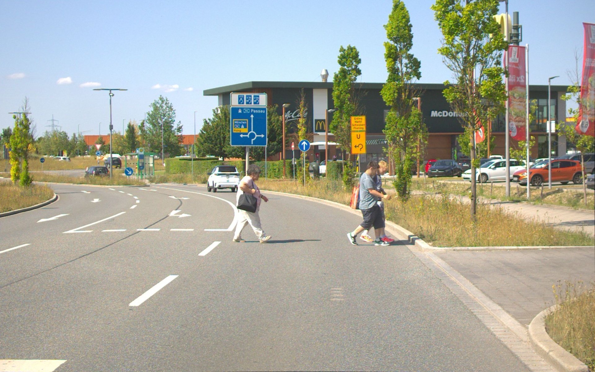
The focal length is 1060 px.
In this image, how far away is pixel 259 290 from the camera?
12.7m

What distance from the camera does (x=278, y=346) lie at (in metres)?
8.85

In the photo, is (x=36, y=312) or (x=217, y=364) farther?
(x=36, y=312)

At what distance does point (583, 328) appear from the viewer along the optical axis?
829 cm

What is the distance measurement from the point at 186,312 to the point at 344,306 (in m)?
1.70

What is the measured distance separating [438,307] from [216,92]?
196 ft

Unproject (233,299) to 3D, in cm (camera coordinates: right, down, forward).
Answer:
(-70, 131, 1191)

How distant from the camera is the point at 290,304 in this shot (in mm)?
11525

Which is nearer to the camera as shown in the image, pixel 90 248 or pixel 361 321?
pixel 361 321

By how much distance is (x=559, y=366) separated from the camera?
801 cm

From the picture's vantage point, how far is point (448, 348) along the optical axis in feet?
29.0

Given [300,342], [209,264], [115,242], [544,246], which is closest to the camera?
[300,342]

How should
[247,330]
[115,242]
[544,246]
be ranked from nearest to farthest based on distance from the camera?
[247,330]
[544,246]
[115,242]

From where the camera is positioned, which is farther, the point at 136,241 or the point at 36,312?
the point at 136,241

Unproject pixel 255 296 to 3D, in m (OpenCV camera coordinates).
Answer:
(-0.46, 1.29, 12.12)

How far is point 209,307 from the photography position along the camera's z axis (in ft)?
36.5

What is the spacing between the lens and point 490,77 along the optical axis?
22744 mm

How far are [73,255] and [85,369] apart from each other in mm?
9662

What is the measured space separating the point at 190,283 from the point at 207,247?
524 cm

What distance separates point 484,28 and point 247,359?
1512cm

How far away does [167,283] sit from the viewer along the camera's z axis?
1336cm

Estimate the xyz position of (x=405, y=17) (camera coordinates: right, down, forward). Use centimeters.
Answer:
(345, -514, 3332)

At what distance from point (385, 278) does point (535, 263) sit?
2790mm
